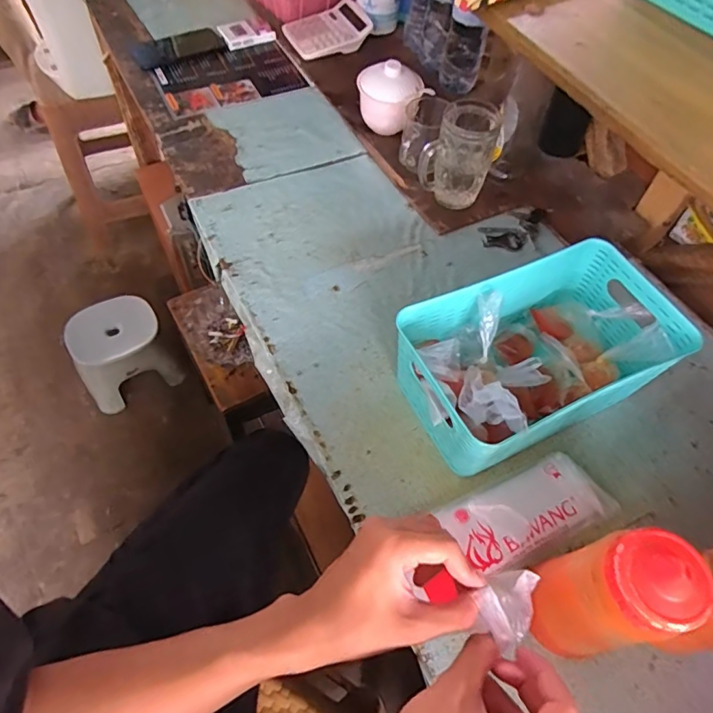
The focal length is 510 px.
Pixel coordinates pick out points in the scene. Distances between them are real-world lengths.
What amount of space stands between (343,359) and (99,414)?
102.6 cm

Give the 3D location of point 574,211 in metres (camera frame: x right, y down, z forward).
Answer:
(0.331, -0.221, 0.774)

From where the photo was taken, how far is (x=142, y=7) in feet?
3.479

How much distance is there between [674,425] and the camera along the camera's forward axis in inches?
22.88

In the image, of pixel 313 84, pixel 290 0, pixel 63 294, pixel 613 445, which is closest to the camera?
pixel 613 445

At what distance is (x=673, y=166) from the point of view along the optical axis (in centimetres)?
38.6

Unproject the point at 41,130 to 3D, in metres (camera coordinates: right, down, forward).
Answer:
(-1.177, -0.846, 1.906)

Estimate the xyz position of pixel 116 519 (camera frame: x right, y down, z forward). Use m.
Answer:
(-0.573, 0.388, 1.213)

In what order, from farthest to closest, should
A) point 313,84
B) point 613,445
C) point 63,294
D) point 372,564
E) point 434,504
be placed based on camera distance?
point 63,294 > point 313,84 > point 613,445 > point 434,504 > point 372,564

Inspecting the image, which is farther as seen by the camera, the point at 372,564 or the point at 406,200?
the point at 406,200

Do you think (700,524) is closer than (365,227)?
Yes

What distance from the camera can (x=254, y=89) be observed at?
0.920m

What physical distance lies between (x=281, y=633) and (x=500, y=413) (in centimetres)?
24.5

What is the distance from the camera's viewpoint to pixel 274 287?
66.0 cm

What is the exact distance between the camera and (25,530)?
1.182 meters

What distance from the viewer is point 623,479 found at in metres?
0.547

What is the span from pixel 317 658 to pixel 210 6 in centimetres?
127.0

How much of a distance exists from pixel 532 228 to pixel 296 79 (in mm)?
525

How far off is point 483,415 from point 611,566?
0.527 feet

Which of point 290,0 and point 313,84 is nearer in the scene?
point 313,84

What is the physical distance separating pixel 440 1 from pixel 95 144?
53.53 inches

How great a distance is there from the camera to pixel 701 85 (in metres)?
0.448

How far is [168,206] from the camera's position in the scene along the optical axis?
1.180 metres
